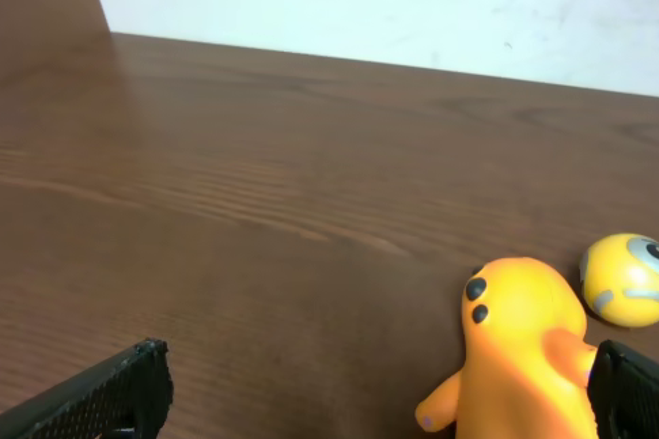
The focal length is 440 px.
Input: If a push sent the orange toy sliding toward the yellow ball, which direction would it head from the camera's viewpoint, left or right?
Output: right
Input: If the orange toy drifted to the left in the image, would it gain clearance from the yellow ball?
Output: yes
